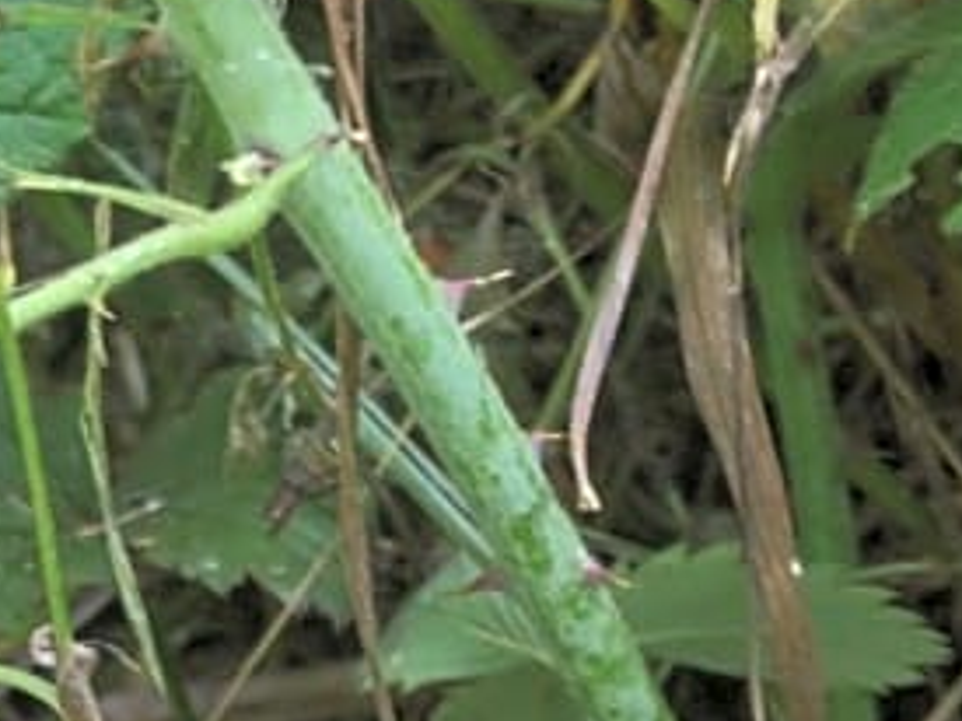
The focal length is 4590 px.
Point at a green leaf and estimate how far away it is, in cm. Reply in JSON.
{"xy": [666, 628], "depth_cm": 30.8}
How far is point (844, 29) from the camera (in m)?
0.29
